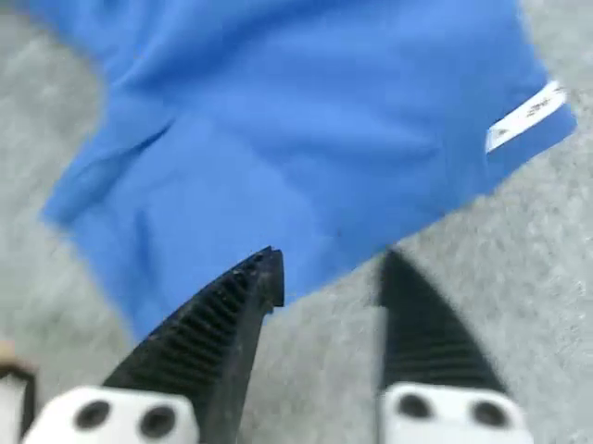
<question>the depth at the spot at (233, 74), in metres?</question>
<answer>0.179 m</answer>
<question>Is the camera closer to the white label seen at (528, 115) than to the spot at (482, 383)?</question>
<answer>No</answer>
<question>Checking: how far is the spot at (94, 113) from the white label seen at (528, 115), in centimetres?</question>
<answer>20.9 cm</answer>
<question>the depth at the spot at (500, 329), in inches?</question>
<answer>10.6 in</answer>
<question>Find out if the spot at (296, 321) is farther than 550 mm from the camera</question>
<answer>No</answer>
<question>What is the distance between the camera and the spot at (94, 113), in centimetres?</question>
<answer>17.2 cm</answer>
